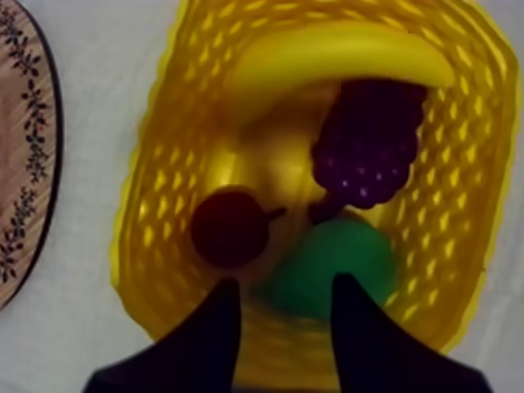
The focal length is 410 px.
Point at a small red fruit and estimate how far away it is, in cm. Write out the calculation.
Location: (229, 225)
Edges: (193, 213), (266, 245)
Size in the image = sqrt((266 - 193)^2 + (245 - 213)^2) = 80 px
Physical size ≈ 5.1 cm
Distance from the camera = focal length * physical size / size in the image = 410 * 5.1 / 80 = 26.1 cm
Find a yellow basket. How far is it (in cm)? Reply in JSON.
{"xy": [488, 157], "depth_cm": 20.6}
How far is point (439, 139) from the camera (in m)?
0.24
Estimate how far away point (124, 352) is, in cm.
27.0
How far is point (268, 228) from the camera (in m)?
0.26
